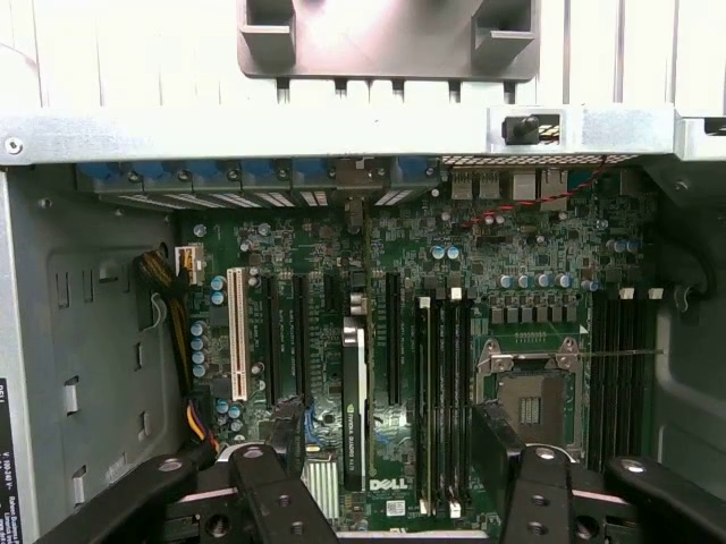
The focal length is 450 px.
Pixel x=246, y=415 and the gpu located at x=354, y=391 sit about 0.106 m from each other.
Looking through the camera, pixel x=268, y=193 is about 0.198 m away.
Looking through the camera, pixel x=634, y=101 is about 0.318 m away.
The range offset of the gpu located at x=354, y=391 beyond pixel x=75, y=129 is 0.094 m.
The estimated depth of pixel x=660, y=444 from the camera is 0.312 m.
